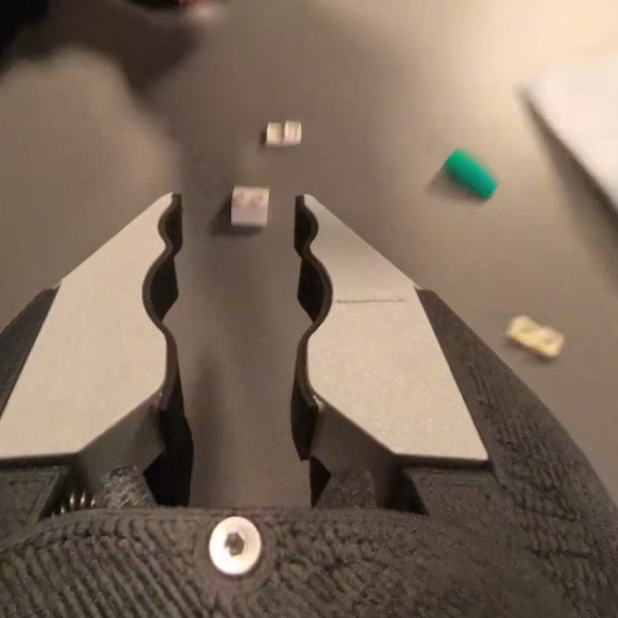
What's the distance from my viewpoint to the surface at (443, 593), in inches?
Depth: 2.2 inches.
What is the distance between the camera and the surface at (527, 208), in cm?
Roughly 20.6 centimeters from the viewpoint.
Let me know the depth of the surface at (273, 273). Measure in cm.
Close to 18.9 centimeters.
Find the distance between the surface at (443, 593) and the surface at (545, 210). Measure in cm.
Approximately 19.0 centimeters.
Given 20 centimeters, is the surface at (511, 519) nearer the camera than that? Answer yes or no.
Yes
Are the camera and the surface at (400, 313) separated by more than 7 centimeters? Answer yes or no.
Yes
